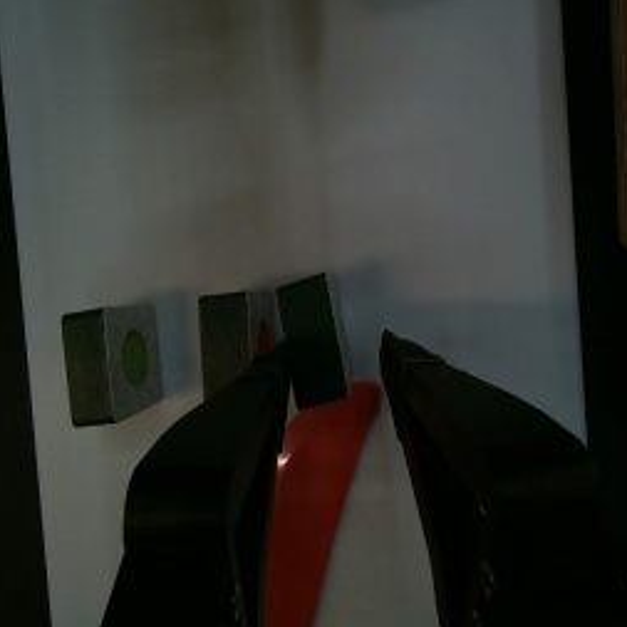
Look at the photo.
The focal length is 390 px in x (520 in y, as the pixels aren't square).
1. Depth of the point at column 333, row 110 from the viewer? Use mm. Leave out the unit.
179
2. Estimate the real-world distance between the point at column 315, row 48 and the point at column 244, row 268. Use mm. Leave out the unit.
84
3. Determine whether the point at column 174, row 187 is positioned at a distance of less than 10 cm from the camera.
no
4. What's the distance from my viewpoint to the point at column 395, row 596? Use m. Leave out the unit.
0.180
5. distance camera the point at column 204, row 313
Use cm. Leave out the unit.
15.4
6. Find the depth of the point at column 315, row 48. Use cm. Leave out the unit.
18.0
